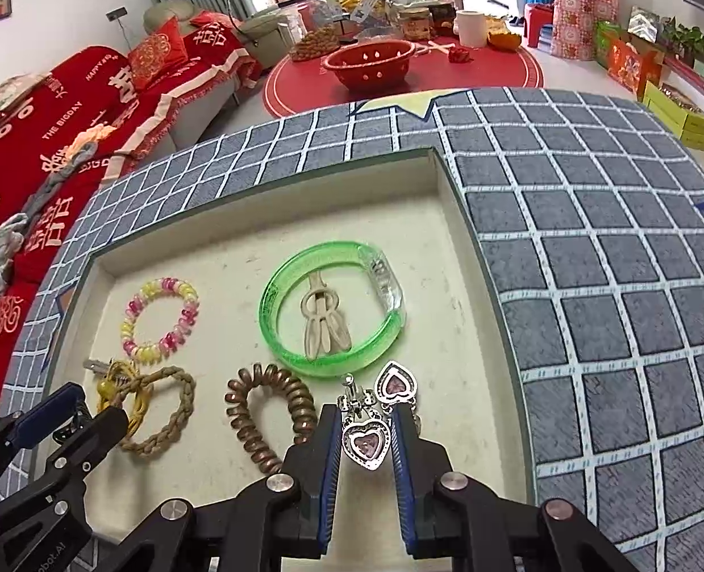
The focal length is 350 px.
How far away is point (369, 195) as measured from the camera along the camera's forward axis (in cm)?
21.9

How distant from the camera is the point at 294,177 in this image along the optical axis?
8.36 inches

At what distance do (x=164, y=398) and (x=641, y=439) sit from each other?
0.253 meters

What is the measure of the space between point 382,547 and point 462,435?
0.193 feet

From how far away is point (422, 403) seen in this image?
0.475 feet

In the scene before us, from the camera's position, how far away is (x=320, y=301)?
0.176 m

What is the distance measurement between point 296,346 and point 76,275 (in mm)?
317

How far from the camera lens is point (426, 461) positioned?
3.18 inches

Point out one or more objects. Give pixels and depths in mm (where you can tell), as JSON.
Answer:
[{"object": "silver heart earring", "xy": [367, 445], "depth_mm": 115}, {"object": "green bangle", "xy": [328, 310]}, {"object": "grey checked cloth", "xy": [629, 293], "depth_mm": 147}]

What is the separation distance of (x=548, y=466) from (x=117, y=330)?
0.953 ft

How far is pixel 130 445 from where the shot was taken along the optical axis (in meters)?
0.155

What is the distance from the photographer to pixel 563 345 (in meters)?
0.142

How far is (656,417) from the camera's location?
108 mm

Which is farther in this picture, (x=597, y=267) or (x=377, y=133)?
(x=377, y=133)

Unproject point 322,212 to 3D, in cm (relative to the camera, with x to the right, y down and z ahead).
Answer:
(-2.0, -4.9, 22.8)

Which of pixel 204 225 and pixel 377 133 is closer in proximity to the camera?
pixel 204 225

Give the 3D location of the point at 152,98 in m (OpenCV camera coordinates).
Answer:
(-0.871, -0.854, 1.197)

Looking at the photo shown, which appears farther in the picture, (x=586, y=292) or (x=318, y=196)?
(x=318, y=196)
